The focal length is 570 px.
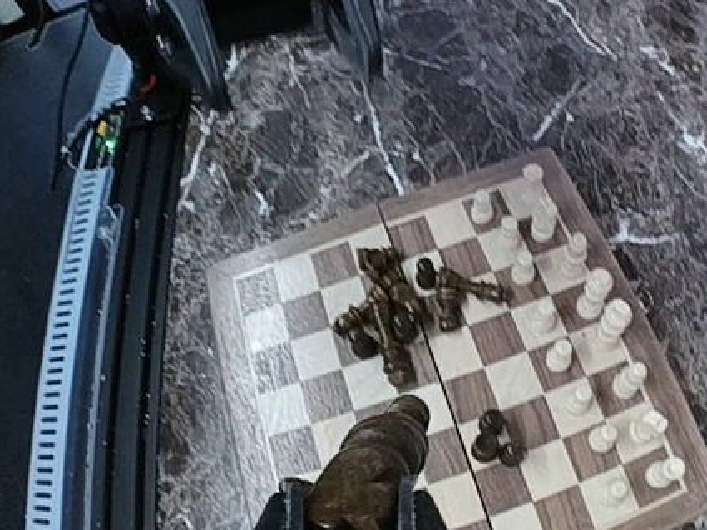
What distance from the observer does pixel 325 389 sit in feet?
1.216

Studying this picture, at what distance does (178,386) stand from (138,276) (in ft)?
0.365

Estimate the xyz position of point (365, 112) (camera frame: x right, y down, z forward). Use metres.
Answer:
(0.011, -0.139, 0.506)

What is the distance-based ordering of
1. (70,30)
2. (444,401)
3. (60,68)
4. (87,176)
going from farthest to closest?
(70,30), (60,68), (87,176), (444,401)

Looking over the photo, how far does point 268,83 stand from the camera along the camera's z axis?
550 mm

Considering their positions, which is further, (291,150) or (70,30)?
(70,30)

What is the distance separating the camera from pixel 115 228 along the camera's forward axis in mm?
500

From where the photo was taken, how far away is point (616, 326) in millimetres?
307

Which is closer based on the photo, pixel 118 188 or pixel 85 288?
pixel 85 288

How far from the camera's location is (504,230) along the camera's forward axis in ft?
1.241

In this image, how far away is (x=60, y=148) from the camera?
0.573m

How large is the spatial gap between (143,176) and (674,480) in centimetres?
51.3

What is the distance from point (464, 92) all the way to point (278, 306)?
257mm

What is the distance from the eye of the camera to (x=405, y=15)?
557 millimetres

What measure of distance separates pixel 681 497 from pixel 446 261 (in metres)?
0.224

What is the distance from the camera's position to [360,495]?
0.090 meters

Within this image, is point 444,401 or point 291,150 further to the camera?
point 291,150

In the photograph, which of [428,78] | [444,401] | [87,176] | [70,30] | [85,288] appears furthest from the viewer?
[70,30]

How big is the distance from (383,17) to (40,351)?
475 mm

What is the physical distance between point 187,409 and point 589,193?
35.2cm

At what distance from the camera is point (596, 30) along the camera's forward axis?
49.8 cm

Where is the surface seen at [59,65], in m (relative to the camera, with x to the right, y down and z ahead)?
(-0.393, -0.261, 0.658)

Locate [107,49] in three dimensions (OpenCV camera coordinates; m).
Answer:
(-0.315, -0.272, 0.644)
